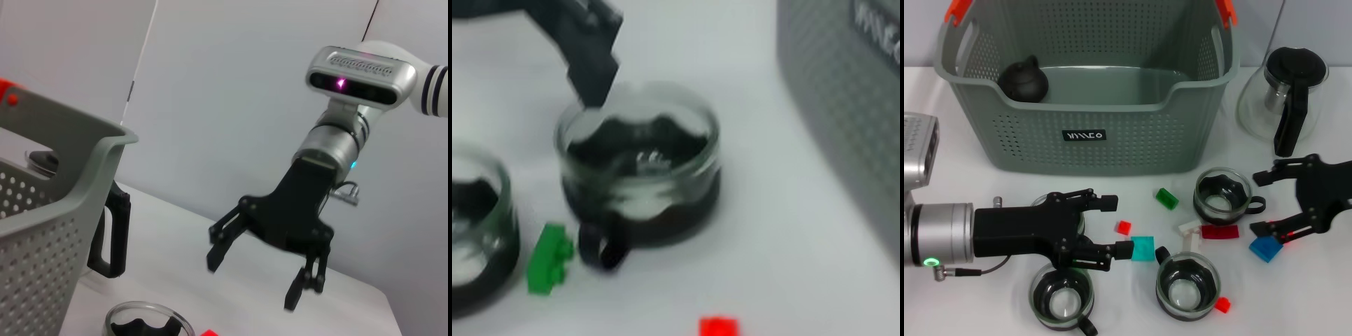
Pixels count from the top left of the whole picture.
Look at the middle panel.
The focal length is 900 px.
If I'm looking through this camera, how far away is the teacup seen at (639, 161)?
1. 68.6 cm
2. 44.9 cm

2.

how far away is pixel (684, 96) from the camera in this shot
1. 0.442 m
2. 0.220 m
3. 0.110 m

1.

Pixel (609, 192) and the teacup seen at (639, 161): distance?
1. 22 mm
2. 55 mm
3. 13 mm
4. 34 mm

2.

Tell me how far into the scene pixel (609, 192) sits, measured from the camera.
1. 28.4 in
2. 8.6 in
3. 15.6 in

3.

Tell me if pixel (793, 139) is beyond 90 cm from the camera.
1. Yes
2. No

2.

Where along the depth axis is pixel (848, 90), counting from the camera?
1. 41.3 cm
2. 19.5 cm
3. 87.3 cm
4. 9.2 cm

1.

